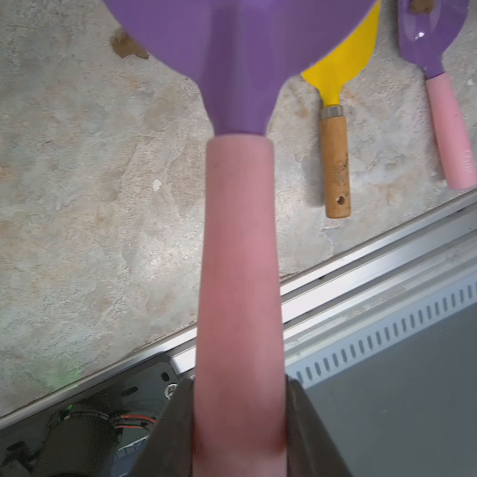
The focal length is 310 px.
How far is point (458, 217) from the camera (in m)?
0.332
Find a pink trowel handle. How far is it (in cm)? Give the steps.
Position in the image: (451, 132)
Opposite edges: (436, 76), (465, 189)
Size in pixels = √((465 - 436)² + (189 - 76)²) = 117 px
Physical size ≈ 10.1 cm
Depth = focal length · physical size / size in pixels = 310 · 10.1 / 117 = 26.8 cm
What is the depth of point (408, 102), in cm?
28.1
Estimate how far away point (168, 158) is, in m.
0.247
